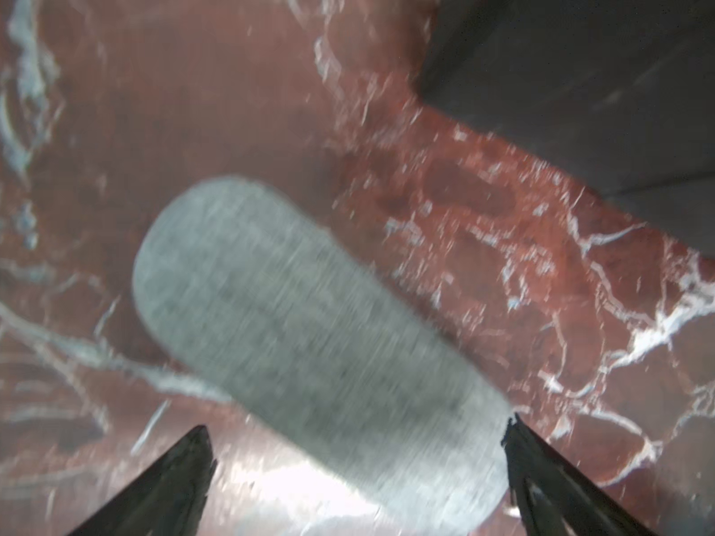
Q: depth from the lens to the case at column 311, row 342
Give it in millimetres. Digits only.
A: 131
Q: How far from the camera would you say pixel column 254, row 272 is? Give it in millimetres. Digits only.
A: 125
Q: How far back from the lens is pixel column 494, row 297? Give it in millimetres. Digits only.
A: 157
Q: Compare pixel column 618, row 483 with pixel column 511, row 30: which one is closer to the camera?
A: pixel column 511, row 30
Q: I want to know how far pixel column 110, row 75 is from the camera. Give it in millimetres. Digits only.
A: 112
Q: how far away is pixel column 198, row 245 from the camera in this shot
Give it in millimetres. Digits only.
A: 120
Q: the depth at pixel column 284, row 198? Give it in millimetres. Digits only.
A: 129
